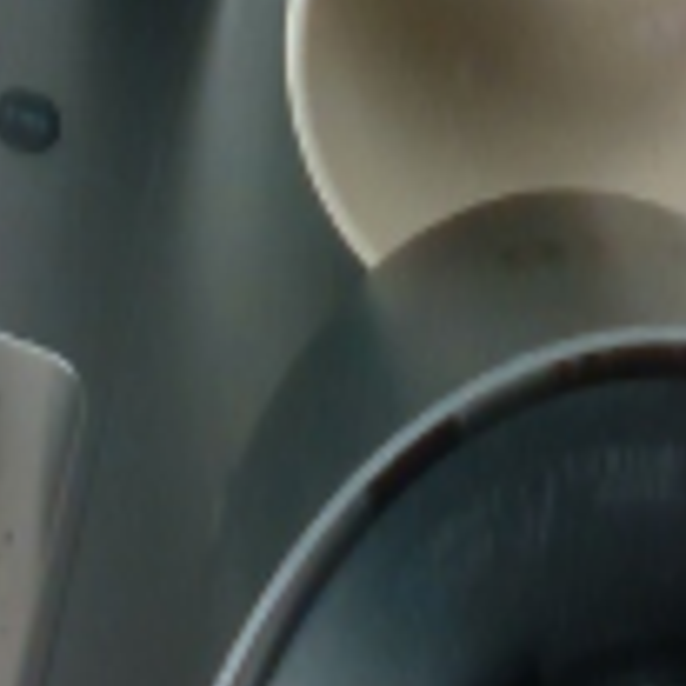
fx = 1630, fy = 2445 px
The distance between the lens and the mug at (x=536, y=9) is 38.5 centimetres.
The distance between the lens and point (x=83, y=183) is 35.3 centimetres.
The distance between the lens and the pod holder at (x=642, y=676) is 16.5 centimetres.
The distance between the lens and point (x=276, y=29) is 39.3 centimetres.
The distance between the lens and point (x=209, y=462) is 32.2 centimetres.
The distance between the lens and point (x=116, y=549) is 30.8 centimetres.
